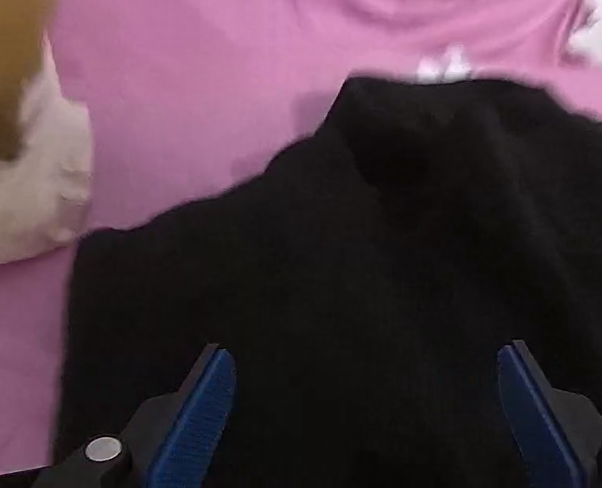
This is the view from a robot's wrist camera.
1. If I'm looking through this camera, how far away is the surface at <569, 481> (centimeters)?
6.1 cm from the camera.
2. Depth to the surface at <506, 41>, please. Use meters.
Looks like 0.448 m.
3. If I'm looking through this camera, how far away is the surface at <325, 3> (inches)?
Approximately 15.1 in.
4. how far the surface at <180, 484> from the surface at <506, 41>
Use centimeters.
It's about 50.7 cm.
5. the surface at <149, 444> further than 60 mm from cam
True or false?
True.
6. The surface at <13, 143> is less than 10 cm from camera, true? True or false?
False.
